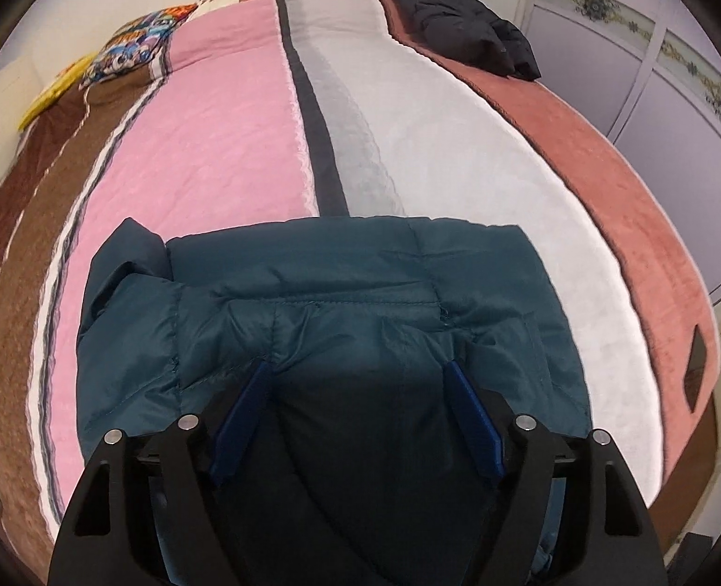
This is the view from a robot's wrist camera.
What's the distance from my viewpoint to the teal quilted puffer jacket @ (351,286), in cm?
about 14.1 cm
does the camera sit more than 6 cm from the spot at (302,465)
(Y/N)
Y
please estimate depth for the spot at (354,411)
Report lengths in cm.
about 10.9 cm
